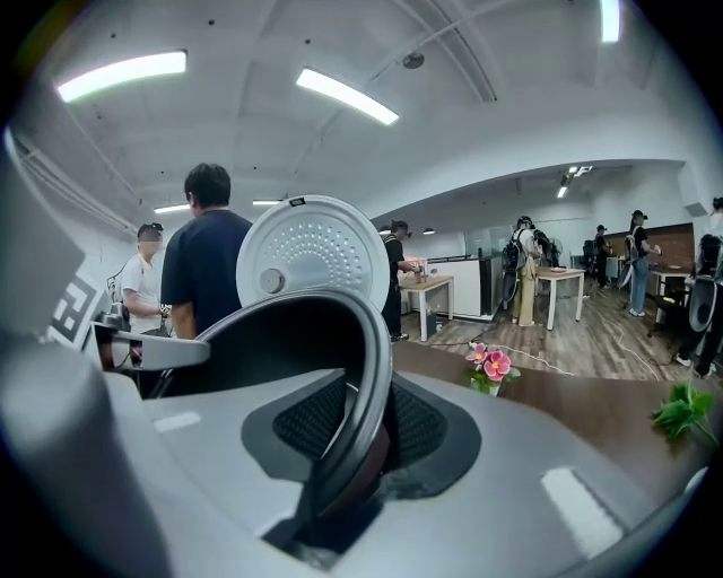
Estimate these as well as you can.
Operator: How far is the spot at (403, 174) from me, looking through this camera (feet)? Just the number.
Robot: 9.4
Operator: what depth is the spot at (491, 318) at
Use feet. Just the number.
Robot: 7.2
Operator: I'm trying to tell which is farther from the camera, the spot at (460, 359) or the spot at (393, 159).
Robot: spot at (393, 159)
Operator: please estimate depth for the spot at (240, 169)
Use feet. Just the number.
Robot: 9.6
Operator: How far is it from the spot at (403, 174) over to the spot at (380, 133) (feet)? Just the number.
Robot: 3.1
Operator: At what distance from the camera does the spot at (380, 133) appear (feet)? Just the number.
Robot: 8.6
